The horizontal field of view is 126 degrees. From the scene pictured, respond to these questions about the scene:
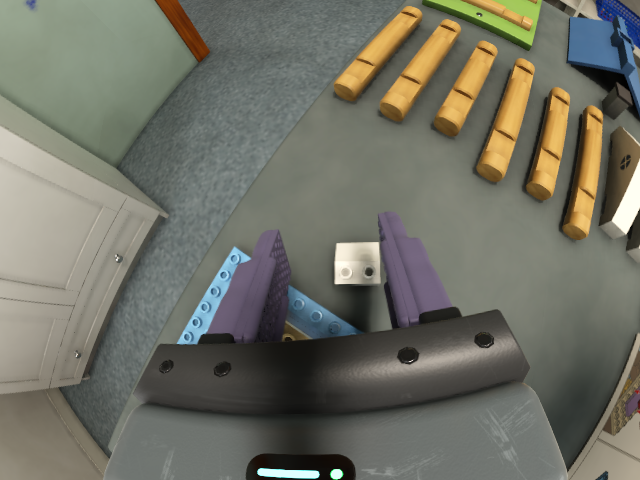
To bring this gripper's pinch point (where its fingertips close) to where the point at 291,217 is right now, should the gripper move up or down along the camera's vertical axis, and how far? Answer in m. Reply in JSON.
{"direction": "up", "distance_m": 0.021}

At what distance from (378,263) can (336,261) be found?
0.029m

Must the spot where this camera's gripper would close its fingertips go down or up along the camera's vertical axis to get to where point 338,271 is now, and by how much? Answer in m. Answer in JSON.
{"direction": "down", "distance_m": 0.020}

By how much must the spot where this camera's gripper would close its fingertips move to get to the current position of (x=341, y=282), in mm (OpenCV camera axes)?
(8, 27, 46)

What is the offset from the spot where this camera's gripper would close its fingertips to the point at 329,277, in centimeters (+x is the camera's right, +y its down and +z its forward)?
(0.1, 2.7, 6.7)

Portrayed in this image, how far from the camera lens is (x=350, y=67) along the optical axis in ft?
0.795

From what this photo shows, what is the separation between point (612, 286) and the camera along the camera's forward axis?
0.172 meters

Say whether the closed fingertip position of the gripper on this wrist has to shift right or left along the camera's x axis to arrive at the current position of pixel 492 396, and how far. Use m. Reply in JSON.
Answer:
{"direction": "right", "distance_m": 0.026}

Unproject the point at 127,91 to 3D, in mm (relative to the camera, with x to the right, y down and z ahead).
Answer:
(-965, -745, 1100)

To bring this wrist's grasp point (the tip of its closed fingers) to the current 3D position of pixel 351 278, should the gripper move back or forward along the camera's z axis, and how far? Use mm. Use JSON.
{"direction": "forward", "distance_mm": 45}

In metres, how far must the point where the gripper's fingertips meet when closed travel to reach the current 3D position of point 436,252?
0.102

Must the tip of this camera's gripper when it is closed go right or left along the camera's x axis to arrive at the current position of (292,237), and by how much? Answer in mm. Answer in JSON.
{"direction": "left", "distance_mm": 29}

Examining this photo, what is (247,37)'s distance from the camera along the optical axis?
1349mm

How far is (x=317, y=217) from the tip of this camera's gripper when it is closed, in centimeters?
8.2

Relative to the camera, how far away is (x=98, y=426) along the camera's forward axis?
99.1cm

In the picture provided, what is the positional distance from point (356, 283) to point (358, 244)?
0.032 meters

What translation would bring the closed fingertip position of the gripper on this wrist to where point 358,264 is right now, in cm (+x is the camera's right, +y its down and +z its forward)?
(2.0, 1.5, 4.7)

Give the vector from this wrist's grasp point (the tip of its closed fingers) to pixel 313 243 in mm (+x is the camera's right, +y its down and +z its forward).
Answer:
(-12, 1, 75)

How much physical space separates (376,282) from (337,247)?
0.040 metres

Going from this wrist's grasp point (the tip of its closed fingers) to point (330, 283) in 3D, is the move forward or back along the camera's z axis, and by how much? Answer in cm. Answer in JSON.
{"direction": "forward", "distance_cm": 6.6}
